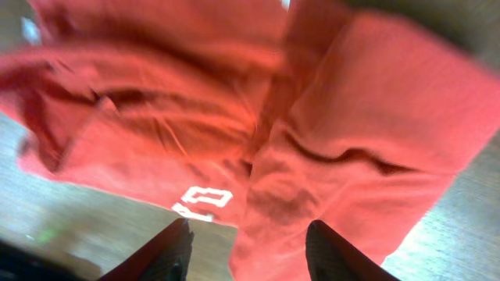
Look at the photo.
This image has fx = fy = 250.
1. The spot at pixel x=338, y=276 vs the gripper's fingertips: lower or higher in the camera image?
In the camera image, the spot at pixel x=338, y=276 appears lower than the gripper's fingertips.
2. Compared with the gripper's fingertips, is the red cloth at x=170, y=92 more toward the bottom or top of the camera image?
The red cloth at x=170, y=92 is nearer the top of the camera image than the gripper's fingertips.
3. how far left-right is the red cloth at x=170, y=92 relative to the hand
Best guess: 62 mm to the left.
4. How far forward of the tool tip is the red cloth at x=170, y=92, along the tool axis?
The red cloth at x=170, y=92: 126 mm.
